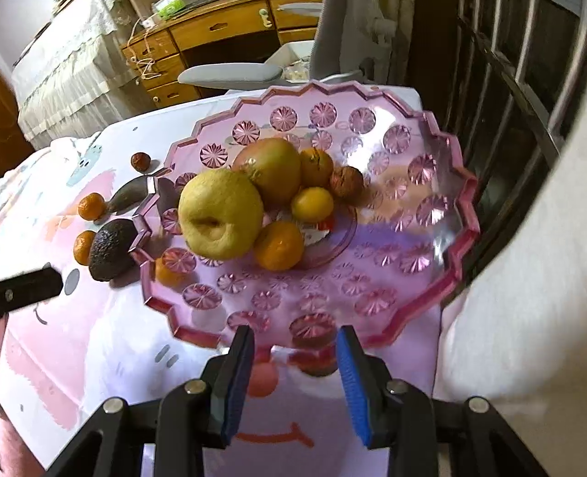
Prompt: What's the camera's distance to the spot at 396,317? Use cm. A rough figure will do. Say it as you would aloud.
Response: fourteen centimetres

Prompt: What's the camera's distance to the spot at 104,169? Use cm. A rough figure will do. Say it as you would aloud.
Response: forty-two centimetres

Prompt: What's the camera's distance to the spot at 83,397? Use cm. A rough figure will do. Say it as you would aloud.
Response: twenty-one centimetres

